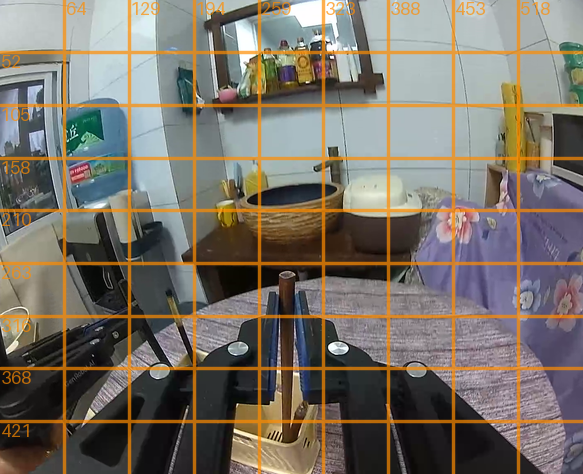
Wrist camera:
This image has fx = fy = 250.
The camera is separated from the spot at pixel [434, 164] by 96.5cm.
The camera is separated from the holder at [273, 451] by 15.4cm.
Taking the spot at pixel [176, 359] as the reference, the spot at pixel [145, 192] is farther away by 49.1cm.
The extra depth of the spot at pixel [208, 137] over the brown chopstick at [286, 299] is 93.8cm.
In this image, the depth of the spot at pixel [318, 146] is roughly 106.7cm.
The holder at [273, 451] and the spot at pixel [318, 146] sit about 108.8cm from each other.
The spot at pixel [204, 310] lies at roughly 54.9cm from the camera.
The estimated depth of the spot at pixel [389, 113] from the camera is 93.3cm.
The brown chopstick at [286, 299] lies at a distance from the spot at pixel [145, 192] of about 99.2cm.
